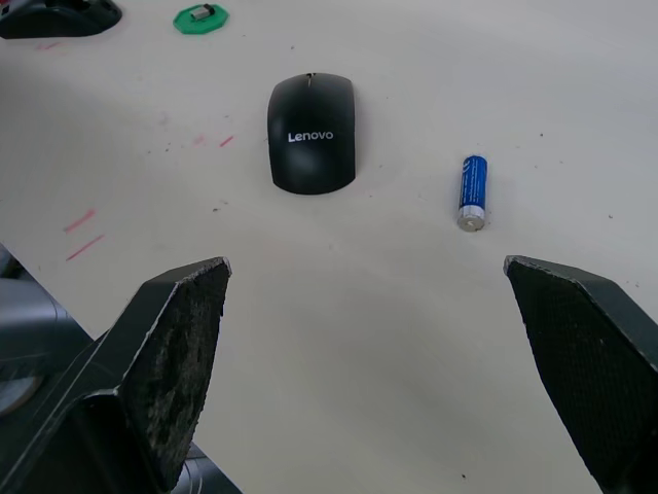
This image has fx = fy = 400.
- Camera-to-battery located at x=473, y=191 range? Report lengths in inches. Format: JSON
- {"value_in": 8.6}
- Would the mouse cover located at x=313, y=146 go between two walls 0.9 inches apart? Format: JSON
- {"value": false}
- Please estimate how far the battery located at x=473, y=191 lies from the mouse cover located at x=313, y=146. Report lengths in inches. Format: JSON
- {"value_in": 3.7}
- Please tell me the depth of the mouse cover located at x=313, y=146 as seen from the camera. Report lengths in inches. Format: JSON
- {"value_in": 9.1}
